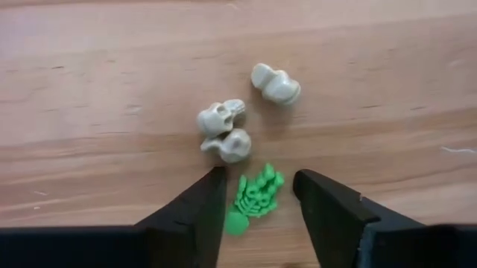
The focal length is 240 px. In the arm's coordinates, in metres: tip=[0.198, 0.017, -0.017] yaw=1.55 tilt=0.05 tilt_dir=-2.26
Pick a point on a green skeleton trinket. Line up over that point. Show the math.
Green skeleton trinket: at (255, 196)
Spot straight below the gripper: (266, 174)
Error right in the picture ≈ -0.005 m
Error up in the picture ≈ -0.005 m
Picture right, in the arm's axes = (cos(yaw), sin(yaw)) = (cos(1.55), sin(1.55)) = (0.021, 1.000)
Picture up, in the arm's axes = (-sin(yaw), cos(yaw)) = (-1.000, 0.021)
Move = error right * picture right + error up * picture up = -0.005 * (0.021, 1.000) + (-0.005) * (-1.000, 0.021) = (0.005, -0.005) m
Target = tip + move = (0.198, 0.017) + (0.005, -0.005) = (0.203, 0.012) m
Length of the move = sqrt(0.005^2 + (-0.005)^2) = 0.007 m
Lined up before the move (within 0.02 m)? 0.007 < 0.02, so yes
